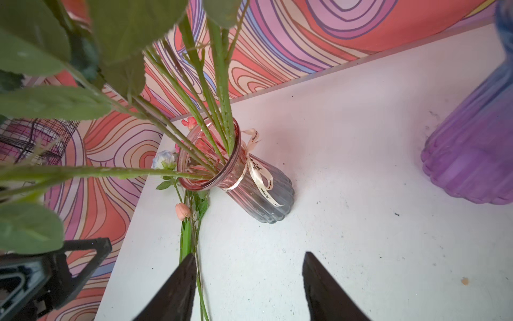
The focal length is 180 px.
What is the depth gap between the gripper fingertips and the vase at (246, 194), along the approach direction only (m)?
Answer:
0.152
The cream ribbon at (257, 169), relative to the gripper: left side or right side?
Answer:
right
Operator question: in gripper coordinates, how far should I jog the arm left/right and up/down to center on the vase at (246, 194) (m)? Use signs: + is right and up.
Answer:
[0.003, -0.073]
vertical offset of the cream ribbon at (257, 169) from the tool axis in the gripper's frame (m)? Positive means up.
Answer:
-0.032
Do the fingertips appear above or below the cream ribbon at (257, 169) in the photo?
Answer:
below
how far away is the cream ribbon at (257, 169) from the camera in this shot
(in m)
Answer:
0.240
